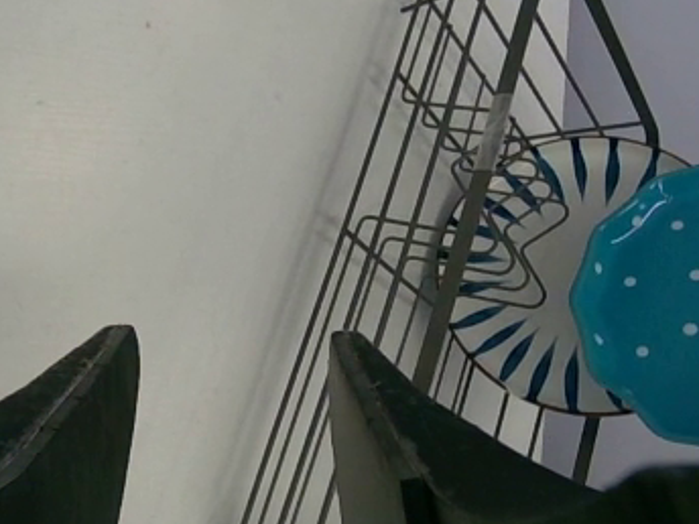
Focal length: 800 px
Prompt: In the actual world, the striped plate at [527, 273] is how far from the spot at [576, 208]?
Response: ~62 mm

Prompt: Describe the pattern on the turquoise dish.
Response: It has white polka dots.

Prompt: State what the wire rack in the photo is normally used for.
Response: Holding and drying dishes

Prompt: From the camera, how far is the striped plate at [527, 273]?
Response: ~566 mm

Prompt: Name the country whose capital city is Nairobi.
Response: Kenya

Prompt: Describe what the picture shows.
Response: A gripper's two dark jaws reach toward a dark wire rack on a pale surface, with a white and blue plate and a turquoise polka-dot dish at the right.

